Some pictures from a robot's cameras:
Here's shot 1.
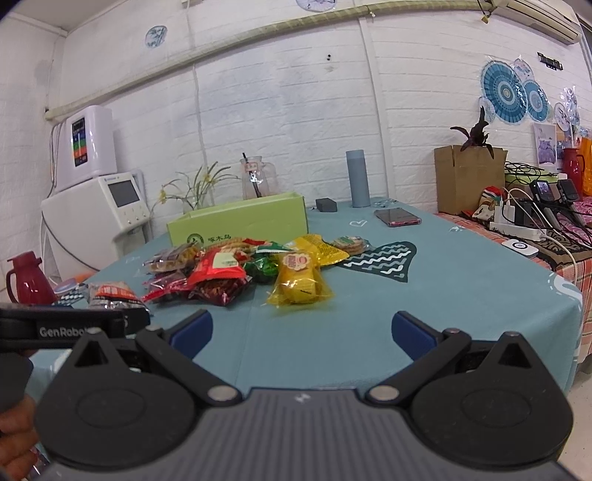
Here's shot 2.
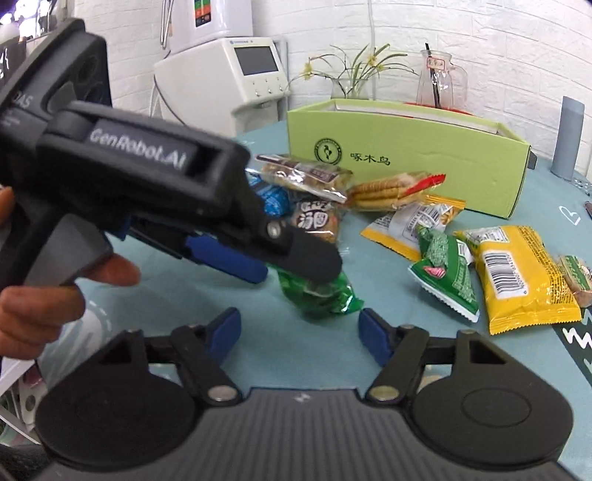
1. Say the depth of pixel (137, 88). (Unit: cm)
81.5 cm
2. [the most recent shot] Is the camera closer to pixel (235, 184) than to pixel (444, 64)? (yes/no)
yes
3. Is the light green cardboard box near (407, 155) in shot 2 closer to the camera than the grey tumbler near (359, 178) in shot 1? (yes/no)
yes
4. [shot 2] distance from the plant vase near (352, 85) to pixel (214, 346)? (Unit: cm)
70.3 cm
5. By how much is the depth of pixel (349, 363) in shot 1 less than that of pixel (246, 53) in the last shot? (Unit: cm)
44.7 cm
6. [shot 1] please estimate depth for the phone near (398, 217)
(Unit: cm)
63.1 cm
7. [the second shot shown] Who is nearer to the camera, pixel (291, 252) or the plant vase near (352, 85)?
pixel (291, 252)
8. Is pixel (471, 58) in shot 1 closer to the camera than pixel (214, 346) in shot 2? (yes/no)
no
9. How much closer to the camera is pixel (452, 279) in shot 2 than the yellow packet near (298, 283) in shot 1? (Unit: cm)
15.4 cm
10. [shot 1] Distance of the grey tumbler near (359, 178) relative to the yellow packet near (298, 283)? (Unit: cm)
64.0 cm
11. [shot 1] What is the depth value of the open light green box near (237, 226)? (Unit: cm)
54.0 cm
